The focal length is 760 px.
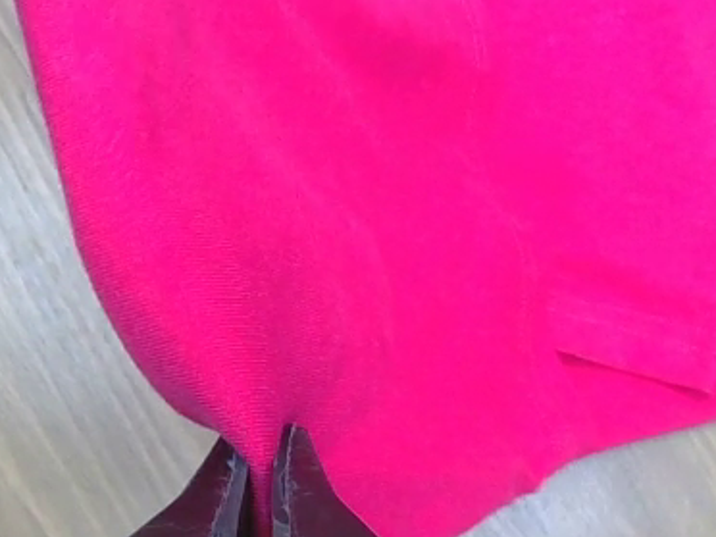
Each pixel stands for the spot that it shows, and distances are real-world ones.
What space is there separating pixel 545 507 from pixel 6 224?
0.255 meters

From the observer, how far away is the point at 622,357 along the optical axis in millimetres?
304

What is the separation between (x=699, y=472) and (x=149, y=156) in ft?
0.875

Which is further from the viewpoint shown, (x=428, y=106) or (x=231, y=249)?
(x=428, y=106)

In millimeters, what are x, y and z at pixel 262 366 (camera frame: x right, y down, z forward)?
(-17, 18, 134)

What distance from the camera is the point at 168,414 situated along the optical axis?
0.308 m

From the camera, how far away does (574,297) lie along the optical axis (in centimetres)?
30.9

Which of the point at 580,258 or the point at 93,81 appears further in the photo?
the point at 580,258

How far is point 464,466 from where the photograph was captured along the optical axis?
0.270m

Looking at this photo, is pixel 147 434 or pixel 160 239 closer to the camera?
pixel 160 239

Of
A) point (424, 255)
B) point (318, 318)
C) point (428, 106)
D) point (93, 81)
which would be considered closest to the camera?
point (93, 81)

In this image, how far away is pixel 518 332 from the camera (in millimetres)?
298

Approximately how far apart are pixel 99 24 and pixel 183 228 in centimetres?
3.7

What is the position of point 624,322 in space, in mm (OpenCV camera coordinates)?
(104, 22, 307)

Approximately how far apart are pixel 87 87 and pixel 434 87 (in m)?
0.199

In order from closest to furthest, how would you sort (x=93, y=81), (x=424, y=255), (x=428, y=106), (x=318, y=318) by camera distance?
1. (x=93, y=81)
2. (x=318, y=318)
3. (x=424, y=255)
4. (x=428, y=106)

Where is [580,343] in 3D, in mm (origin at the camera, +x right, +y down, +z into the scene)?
(87, 30, 305)

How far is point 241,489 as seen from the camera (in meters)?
0.105

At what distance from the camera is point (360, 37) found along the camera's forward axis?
0.290 m

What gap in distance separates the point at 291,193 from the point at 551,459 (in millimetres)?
188

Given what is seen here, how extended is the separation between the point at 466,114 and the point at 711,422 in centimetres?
15.7

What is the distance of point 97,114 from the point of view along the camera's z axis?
126mm

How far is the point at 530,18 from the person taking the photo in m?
0.324
